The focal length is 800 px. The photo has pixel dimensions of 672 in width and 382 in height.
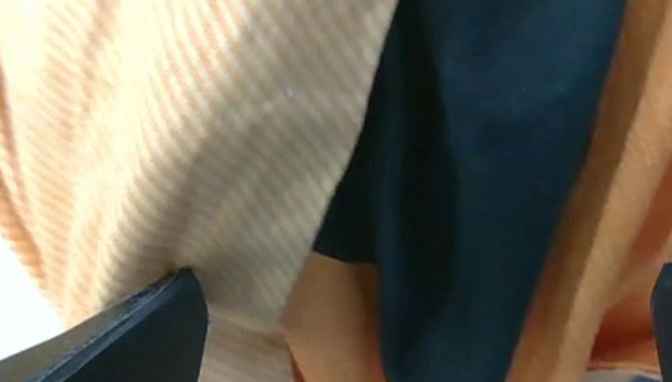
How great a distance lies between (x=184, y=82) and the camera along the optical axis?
0.126 m

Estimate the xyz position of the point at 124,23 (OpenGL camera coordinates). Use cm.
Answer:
(-3.4, 2.7, -13.6)

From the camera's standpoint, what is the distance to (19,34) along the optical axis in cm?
15.6

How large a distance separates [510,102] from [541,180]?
0.017 m

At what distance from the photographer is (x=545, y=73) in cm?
14.3

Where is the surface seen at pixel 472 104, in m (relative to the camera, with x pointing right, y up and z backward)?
(0.026, 0.016, -0.146)

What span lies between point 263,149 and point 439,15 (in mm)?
40

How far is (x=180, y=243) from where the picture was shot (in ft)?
0.472

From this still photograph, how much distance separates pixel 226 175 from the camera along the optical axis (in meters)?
0.136

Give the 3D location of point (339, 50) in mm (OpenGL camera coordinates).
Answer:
(1, 22, -126)

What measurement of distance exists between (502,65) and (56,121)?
8.3 cm

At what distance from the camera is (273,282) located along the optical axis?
0.494ft

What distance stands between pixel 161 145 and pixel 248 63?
20mm

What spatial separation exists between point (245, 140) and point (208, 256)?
0.085ft

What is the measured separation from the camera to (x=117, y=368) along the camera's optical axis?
113 millimetres

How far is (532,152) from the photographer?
148mm

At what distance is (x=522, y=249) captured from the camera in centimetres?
15.6
